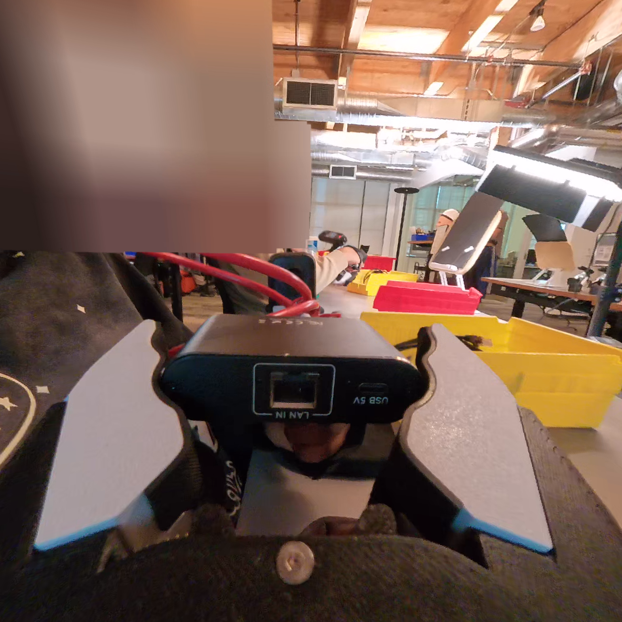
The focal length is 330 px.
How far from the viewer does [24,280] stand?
0.205 meters

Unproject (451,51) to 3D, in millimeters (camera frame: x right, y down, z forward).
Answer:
(1616, -2972, 4180)

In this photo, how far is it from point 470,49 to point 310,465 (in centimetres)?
500.0

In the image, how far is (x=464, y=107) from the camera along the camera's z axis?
461.9cm

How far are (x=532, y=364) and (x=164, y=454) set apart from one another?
1.386ft

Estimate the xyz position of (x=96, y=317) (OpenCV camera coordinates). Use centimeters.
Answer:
(-17.1, 0.7, 25.0)

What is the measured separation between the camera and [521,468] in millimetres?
68

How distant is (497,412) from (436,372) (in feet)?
0.061

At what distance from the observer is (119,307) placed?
0.285m

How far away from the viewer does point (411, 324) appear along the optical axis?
571 millimetres

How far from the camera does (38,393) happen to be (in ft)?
0.556

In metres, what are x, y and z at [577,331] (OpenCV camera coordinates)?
(3.197, 0.289, 4.093)

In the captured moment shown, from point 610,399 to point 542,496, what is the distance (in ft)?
1.563

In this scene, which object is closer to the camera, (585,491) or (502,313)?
(585,491)

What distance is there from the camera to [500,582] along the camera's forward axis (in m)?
0.049

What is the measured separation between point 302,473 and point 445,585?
27.6cm

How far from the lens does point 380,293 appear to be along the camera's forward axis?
1010 mm

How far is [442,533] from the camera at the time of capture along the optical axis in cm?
6.2

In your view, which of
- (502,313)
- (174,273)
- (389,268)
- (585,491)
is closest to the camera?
(585,491)

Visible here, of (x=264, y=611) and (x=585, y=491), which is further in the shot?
(x=585, y=491)

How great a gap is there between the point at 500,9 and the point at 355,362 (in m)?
4.529

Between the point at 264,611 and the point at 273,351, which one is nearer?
the point at 264,611

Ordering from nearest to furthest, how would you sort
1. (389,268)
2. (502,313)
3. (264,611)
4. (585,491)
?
(264,611) < (585,491) < (389,268) < (502,313)
